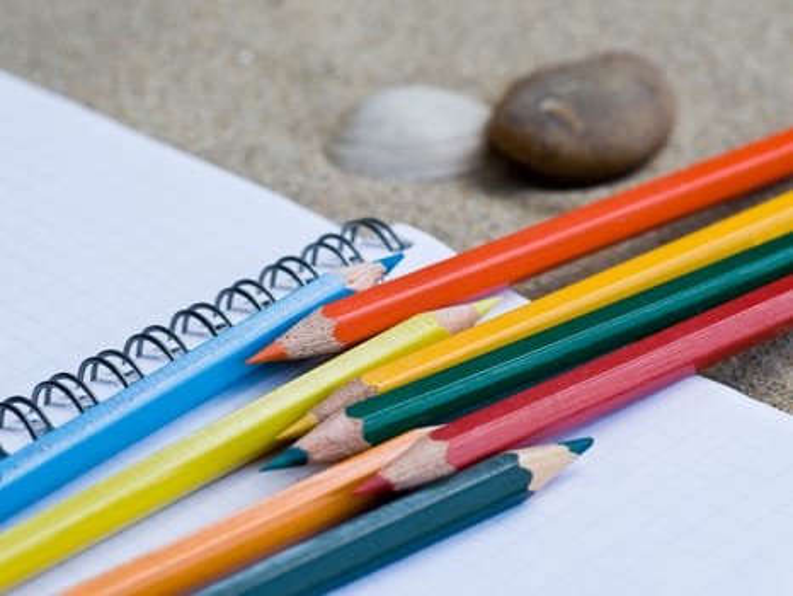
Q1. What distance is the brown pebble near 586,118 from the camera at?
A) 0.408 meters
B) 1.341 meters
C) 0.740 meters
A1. A

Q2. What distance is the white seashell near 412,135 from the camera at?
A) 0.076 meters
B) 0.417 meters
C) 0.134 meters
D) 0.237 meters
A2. B

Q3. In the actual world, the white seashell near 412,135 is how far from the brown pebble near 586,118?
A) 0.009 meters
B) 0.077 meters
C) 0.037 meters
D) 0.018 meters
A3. C

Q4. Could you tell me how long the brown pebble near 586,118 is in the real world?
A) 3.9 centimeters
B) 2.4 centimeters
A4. A

